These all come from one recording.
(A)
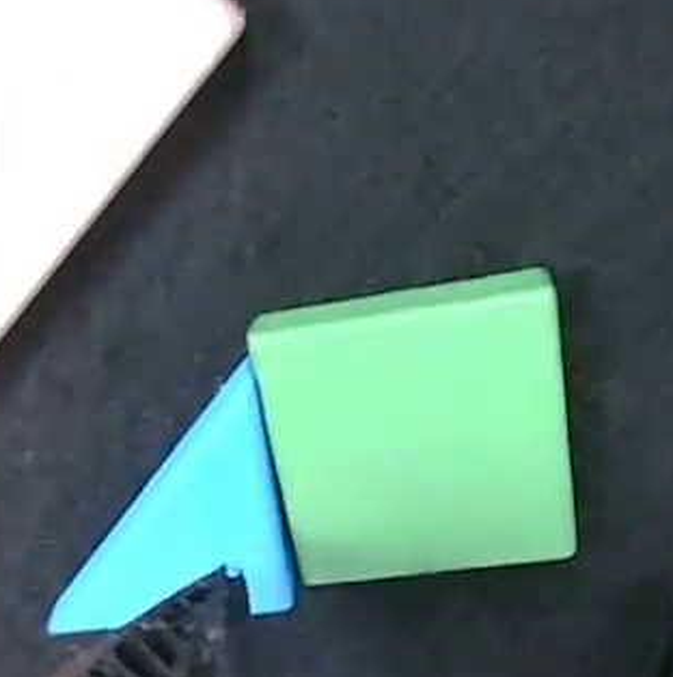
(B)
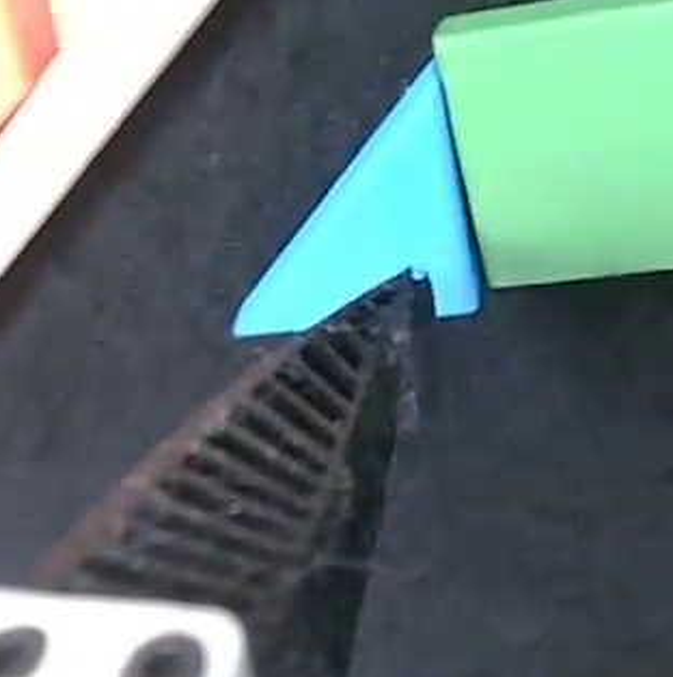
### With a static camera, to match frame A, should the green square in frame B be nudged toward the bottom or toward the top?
toward the bottom

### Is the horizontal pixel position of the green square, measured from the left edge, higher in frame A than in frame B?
no

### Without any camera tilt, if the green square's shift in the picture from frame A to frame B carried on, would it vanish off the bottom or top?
top

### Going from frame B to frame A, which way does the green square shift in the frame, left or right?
left

